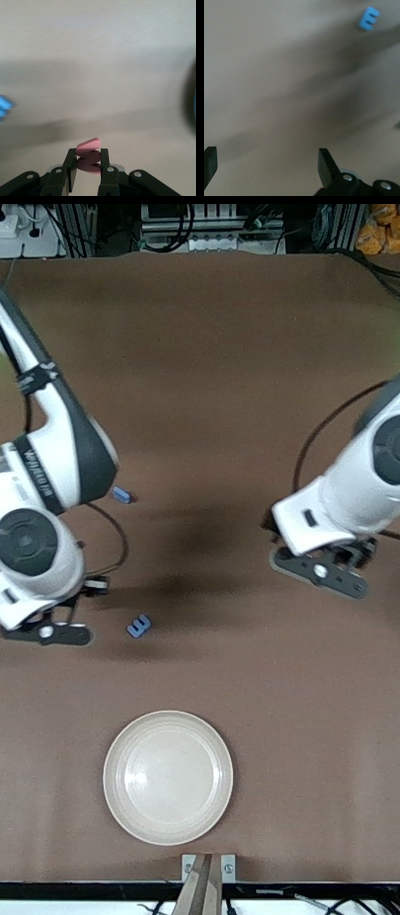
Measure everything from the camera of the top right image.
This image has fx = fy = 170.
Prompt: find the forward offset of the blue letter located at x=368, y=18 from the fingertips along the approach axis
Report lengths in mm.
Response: Approximately 165 millimetres

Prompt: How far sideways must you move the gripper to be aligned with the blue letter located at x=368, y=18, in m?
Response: Right by 0.174 metres

